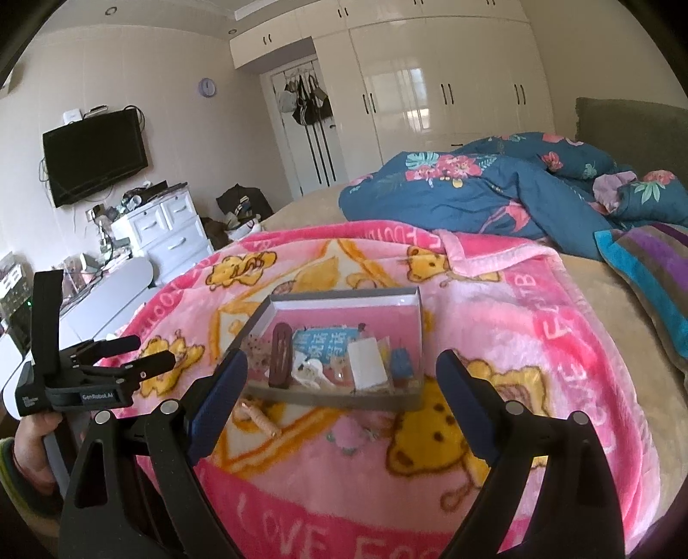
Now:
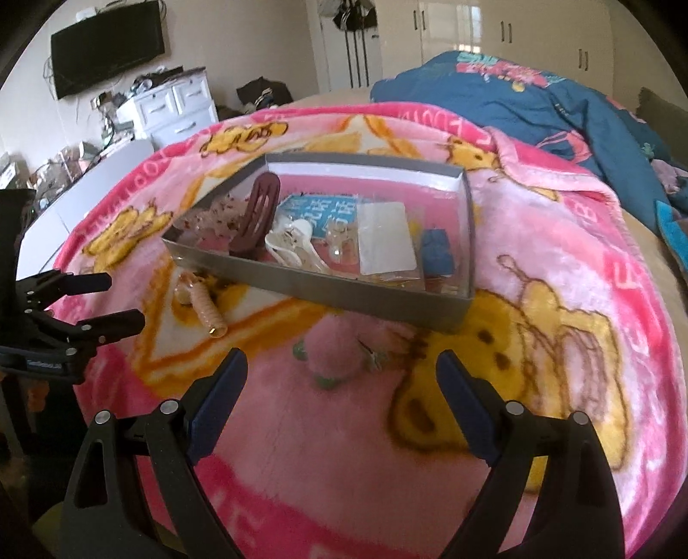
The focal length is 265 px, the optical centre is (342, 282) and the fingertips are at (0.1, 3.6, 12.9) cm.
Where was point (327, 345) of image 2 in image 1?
[345, 432]
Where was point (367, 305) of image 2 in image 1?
[363, 405]
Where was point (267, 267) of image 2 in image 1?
[297, 392]
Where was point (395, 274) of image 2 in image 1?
[376, 386]
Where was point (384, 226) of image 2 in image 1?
[365, 357]
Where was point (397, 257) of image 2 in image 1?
[376, 375]
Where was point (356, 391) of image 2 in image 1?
[366, 452]
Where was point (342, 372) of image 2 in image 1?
[356, 444]
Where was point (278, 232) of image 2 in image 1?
[298, 365]
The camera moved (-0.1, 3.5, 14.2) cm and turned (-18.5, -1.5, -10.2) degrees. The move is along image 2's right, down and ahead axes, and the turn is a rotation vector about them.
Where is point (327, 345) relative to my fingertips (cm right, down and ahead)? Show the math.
Match in image 1: (345, 432)
Lens distortion: too large to triangulate
Depth ≈ 15.2 cm
Right of the camera = (x − centre x) × depth / focal length = (327 − 342) × 15.2 / 265 = -0.9 cm
Down from the camera = (y − centre y) × depth / focal length = (345 − 282) × 15.2 / 265 = 3.6 cm
Offset = (right, down, depth) − fingertips = (-0.9, 3.6, 15.2) − (0.1, 3.6, 12.9) = (-1.0, 0.0, 2.3) cm
Would closing now pinch that exact spot? no
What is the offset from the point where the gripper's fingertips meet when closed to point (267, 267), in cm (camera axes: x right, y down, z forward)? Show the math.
Match in image 1: (297, 392)
Lens distortion: too large to triangulate
Depth ≈ 19.7 cm
Right of the camera ≈ -5.7 cm
Down from the camera ≈ -1.2 cm
Offset = (right, down, depth) − fingertips = (-5.7, -1.2, 19.7) − (0.1, 3.6, 12.9) = (-5.8, -4.8, 6.8) cm
Would closing now pinch that exact spot? no
